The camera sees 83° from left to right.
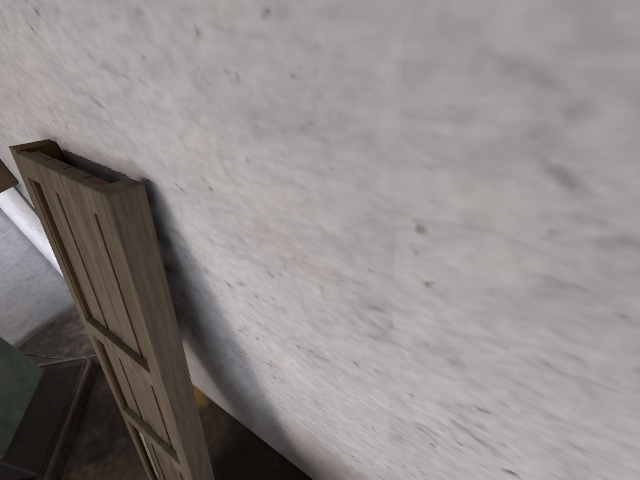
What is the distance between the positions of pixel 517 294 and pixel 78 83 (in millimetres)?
718

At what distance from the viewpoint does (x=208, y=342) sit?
126.8 centimetres

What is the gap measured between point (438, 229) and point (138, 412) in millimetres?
1305

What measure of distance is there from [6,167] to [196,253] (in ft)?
3.793

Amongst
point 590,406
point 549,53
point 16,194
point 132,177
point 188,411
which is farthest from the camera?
point 16,194

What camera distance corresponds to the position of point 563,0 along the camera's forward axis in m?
0.199

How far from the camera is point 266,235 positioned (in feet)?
1.819

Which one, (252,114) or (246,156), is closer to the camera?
(252,114)

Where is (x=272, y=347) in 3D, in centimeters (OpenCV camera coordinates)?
(-11.7, 26.4, 88.4)

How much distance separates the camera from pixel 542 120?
24.1cm

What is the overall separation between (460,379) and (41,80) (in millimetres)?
893

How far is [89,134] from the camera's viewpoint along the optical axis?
0.711 metres

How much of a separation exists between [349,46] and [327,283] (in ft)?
1.096

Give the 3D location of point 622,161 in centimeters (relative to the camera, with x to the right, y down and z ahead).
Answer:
(19.3, -5.0, 23.0)

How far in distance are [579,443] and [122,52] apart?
753 mm

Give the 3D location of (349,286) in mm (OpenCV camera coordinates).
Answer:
(42, 66, 508)

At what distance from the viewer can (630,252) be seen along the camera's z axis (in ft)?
0.858

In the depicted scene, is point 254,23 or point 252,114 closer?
point 254,23

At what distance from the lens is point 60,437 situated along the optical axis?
6.776ft

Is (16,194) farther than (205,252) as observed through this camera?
Yes

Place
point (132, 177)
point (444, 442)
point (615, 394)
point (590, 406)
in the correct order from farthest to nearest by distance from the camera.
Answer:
1. point (132, 177)
2. point (444, 442)
3. point (590, 406)
4. point (615, 394)

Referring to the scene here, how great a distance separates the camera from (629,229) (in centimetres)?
25.2

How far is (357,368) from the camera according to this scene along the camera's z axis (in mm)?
669
